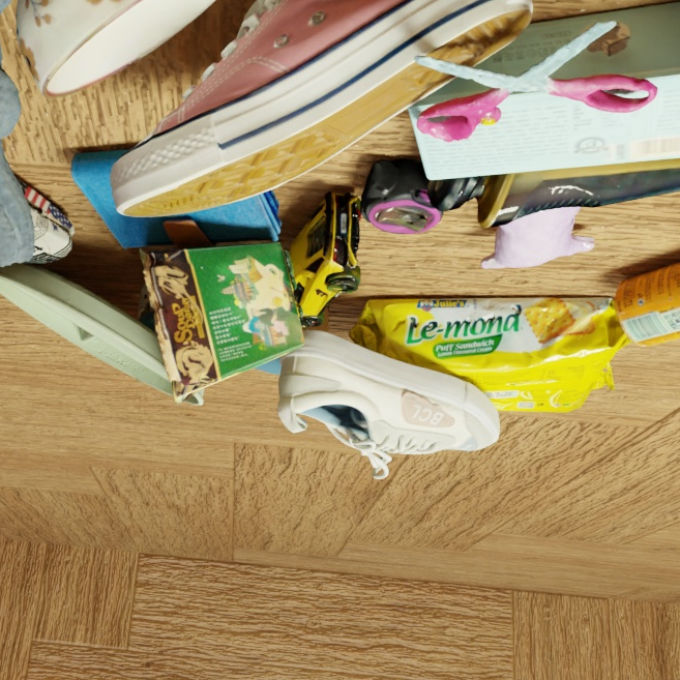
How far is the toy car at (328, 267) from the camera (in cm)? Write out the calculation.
Opposite edges: (322, 203), (322, 323)
Real span parallel to the image plane ~ 9.3 cm
Span in the image = 323 - 203 = 120 px
Focal length ~ 950 px
Distance = focal length * real span / span in the image = 950 * 9.3 / 120 = 73.6 cm
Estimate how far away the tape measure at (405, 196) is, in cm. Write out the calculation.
Opposite edges: (361, 211), (441, 211)
Real span parallel to the image plane ~ 5.6 cm
Span in the image = 441 - 361 = 80 px
Distance = focal length * real span / span in the image = 950 * 5.6 / 80 = 66.5 cm
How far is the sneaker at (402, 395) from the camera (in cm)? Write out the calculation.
Opposite edges: (281, 363), (498, 439)
Real span parallel to the image plane ~ 20.3 cm
Span in the image = sqrt((498 - 281)**2 + (439 - 363)**2) = 230 px
Distance = focal length * real span / span in the image = 950 * 20.3 / 230 = 83.8 cm
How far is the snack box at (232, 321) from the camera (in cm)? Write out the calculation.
Opposite edges: (150, 247), (185, 399)
Real span parallel to the image plane ~ 11.9 cm
Span in the image = sqrt((185 - 150)**2 + (399 - 247)**2) = 156 px
Distance = focal length * real span / span in the image = 950 * 11.9 / 156 = 72.5 cm
